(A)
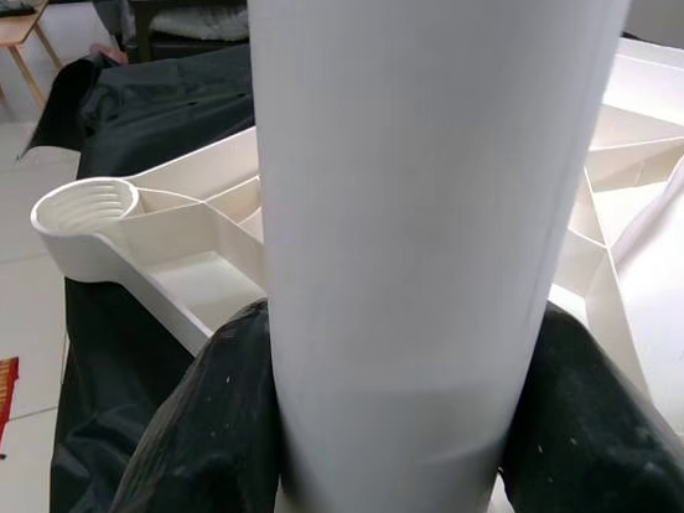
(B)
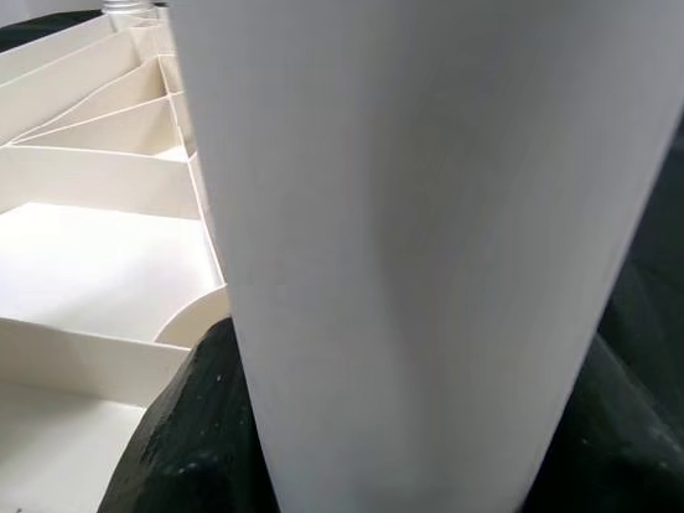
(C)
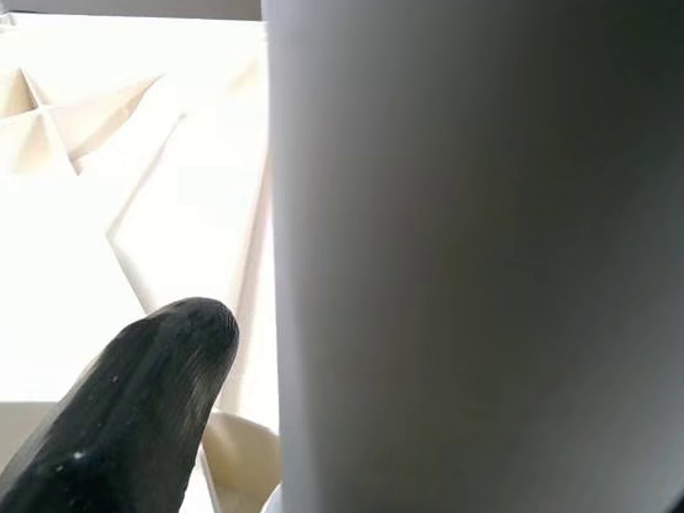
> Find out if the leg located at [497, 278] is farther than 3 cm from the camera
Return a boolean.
true
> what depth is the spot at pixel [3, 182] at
24 cm
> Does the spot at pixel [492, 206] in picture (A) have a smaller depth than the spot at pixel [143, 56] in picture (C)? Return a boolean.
true
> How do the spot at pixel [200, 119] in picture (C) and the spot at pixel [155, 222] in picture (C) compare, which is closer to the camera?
the spot at pixel [155, 222] in picture (C)
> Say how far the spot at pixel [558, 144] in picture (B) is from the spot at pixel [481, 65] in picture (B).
1 cm
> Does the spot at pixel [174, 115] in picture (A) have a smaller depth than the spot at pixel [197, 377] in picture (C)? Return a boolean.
false
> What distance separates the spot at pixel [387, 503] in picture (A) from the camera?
7 cm
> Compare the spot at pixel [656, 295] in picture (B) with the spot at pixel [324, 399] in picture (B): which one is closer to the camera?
the spot at pixel [324, 399] in picture (B)
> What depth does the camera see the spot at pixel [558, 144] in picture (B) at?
5 cm
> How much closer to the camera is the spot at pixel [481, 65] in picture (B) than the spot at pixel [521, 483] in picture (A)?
2 cm
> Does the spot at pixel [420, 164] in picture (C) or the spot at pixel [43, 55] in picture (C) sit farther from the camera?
the spot at pixel [43, 55] in picture (C)
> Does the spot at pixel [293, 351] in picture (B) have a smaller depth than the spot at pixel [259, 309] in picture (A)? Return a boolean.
true
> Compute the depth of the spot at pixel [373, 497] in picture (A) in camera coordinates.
7 cm
